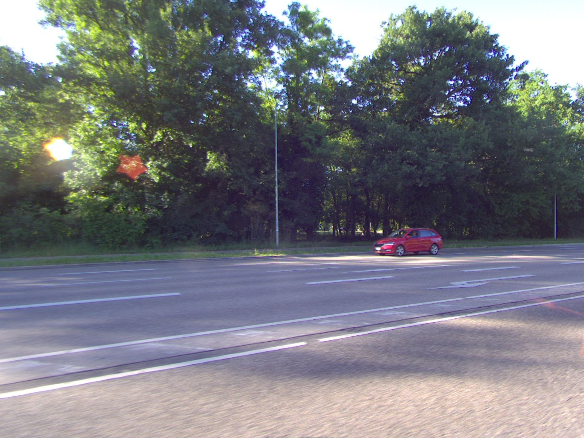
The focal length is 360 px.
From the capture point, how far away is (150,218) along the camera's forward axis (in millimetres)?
22820

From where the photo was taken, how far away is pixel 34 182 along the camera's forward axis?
24.0 meters

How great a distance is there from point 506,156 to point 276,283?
21875 millimetres

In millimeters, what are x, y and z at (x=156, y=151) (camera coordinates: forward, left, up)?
(22487, 8220, 3939)

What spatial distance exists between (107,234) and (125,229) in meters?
0.94

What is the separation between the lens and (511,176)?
23712 millimetres

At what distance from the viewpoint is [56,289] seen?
864 cm

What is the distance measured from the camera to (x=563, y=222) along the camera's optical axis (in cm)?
4368

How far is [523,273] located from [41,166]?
2708 centimetres

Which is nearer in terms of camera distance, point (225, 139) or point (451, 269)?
point (451, 269)

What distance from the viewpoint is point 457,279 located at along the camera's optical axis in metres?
9.28

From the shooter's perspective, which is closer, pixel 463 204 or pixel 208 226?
pixel 208 226

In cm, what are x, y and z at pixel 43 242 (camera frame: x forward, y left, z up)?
(2028, 1334, -122)

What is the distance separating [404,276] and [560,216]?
42.2 metres

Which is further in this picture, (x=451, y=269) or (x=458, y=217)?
(x=458, y=217)

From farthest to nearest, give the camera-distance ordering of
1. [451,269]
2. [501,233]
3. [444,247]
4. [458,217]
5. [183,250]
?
[501,233]
[458,217]
[183,250]
[444,247]
[451,269]

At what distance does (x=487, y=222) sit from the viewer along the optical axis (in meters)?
35.9

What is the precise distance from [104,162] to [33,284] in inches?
567

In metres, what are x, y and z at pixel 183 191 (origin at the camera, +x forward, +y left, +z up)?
(22.64, 6.64, 1.65)

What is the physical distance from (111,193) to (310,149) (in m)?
14.1

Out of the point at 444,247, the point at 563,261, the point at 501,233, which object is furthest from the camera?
the point at 501,233

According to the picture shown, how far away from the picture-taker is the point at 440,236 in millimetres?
20052

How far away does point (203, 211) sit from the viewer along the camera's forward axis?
2373 centimetres
